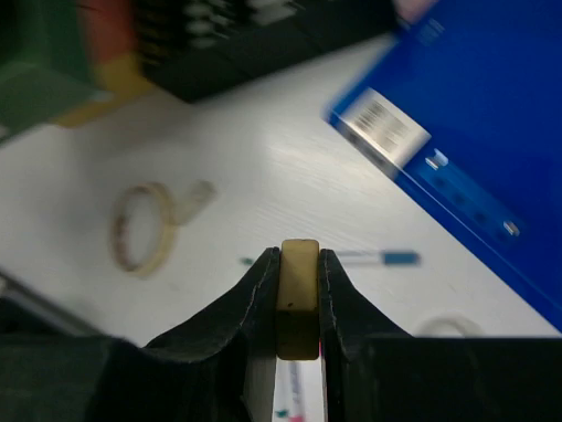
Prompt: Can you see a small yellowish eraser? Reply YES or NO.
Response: YES

